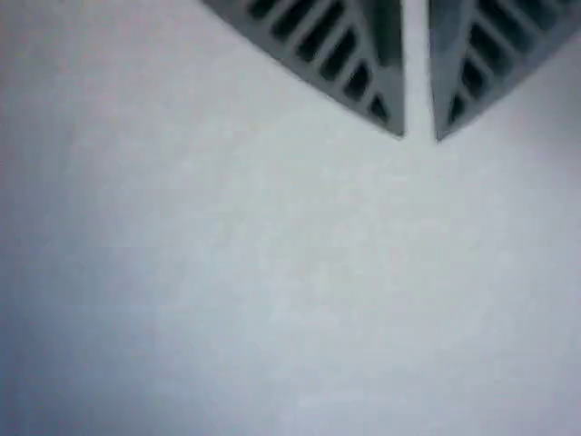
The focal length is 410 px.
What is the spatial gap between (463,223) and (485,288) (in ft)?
0.107

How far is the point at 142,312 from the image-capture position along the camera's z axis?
164 mm

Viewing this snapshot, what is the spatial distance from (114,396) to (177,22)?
0.617 ft

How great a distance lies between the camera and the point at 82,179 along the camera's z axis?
0.183 meters

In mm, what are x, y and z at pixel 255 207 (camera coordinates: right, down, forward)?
(-12, -2, 191)

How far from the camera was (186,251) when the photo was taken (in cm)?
17.7

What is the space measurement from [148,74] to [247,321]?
0.134 metres

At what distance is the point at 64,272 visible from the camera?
6.53 inches

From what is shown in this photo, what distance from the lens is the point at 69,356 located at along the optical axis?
154mm

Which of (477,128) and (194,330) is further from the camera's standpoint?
(477,128)

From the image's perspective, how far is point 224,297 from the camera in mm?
172

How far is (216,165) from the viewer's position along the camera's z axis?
197mm

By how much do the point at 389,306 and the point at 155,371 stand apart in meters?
0.100

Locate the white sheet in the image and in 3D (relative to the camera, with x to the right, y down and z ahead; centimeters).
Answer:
(272, 291), at (-0.3, 3.3, 17.6)

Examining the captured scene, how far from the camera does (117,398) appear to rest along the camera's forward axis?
0.151m

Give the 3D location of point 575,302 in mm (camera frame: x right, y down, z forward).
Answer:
(140, 43, 197)

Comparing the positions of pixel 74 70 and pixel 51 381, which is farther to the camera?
pixel 74 70
